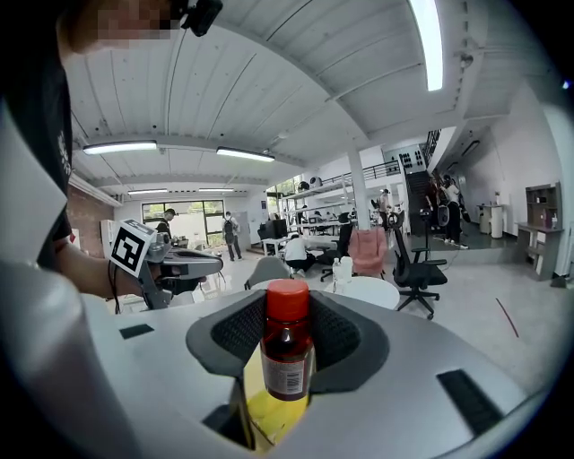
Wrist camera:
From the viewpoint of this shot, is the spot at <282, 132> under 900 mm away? No
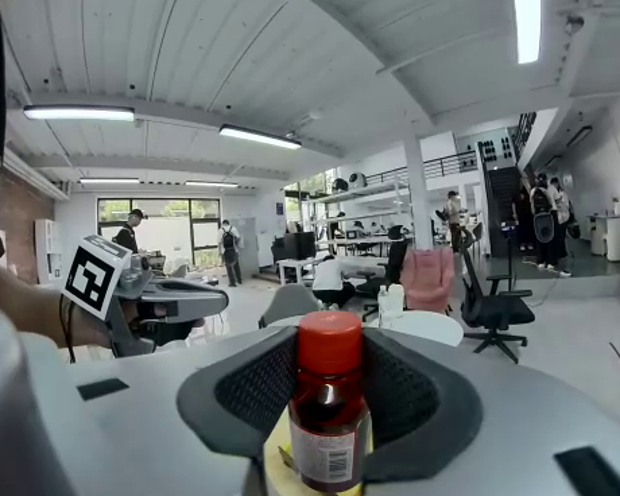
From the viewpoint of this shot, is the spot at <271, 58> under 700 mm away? No
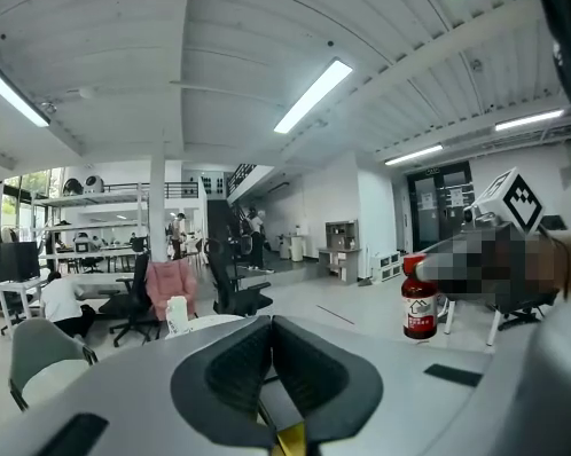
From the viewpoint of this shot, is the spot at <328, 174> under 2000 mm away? No
